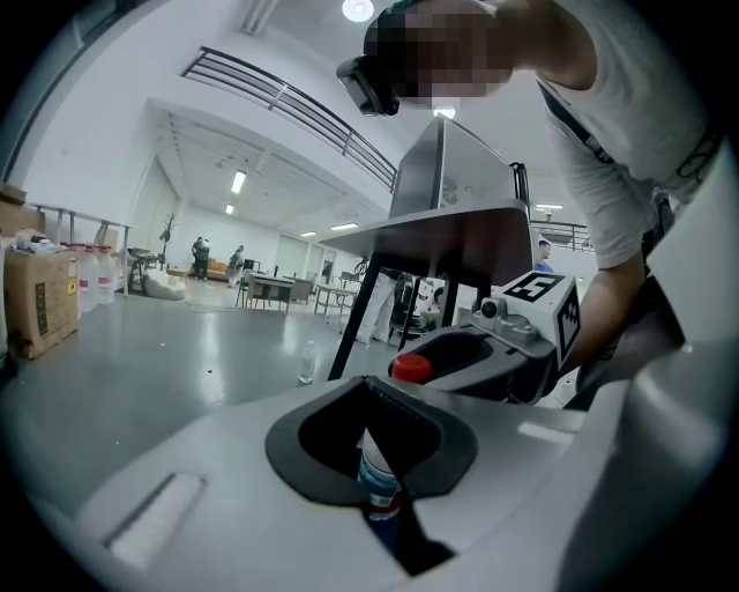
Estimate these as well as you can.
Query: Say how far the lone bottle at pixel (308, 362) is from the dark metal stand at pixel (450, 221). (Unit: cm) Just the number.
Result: 93.0
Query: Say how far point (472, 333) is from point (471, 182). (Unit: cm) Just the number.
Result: 85.6
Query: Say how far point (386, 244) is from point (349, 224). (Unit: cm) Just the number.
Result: 508.2
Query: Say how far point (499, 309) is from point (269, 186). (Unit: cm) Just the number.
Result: 496.3
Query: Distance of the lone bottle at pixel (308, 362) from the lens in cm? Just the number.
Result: 89.5
